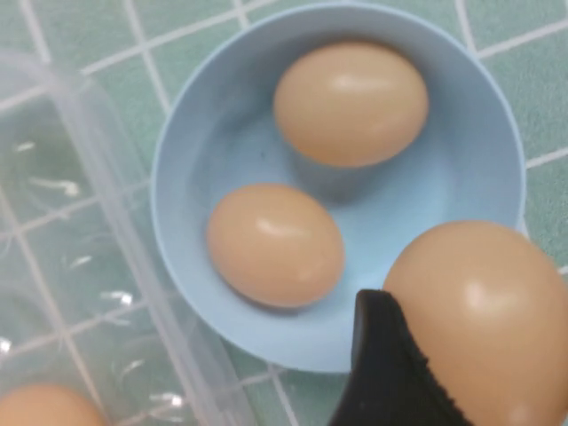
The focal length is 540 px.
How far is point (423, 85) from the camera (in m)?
0.184
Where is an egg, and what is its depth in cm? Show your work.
Location: (275, 243)
Edges: (208, 245), (343, 245)
Apparent span = 343 - 208 = 135 px
True span ≈ 4.8 cm
Distance from the camera = focal length × true span / apparent span = 540 × 4.8 / 135 = 19.2 cm
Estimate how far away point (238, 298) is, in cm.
20.1
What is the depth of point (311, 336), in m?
0.201
